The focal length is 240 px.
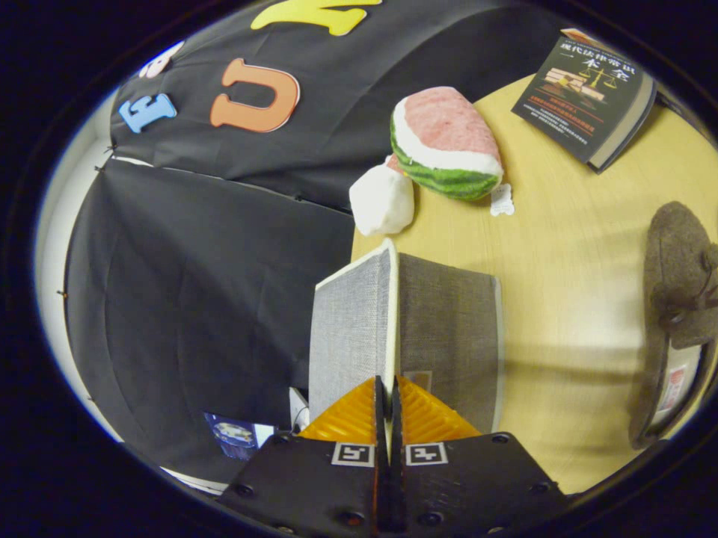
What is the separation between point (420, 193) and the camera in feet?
1.524

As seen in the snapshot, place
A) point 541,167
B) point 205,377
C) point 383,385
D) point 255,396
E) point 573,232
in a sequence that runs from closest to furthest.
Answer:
1. point 383,385
2. point 573,232
3. point 541,167
4. point 205,377
5. point 255,396

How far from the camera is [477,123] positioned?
0.248 m

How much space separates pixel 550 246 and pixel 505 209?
0.095 m

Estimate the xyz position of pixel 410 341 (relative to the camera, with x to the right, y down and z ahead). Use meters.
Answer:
(0.037, 0.060, 0.165)

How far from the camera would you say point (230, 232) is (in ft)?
2.926

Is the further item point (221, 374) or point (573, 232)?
point (221, 374)

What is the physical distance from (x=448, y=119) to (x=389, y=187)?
187mm

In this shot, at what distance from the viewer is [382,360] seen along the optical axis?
0.149 meters

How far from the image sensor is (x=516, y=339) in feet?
0.746

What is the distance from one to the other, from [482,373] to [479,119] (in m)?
0.388

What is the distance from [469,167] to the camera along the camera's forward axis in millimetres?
243

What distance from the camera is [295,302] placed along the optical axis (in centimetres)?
99.8

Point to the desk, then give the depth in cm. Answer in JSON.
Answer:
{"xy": [568, 246], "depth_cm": 19.2}

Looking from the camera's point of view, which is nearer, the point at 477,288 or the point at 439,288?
the point at 439,288

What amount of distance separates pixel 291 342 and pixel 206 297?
435 mm

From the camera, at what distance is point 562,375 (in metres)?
0.158

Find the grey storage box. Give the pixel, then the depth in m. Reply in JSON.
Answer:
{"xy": [448, 329], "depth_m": 0.190}

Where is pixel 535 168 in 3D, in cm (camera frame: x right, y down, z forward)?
(23.4, -16.4, 23.7)
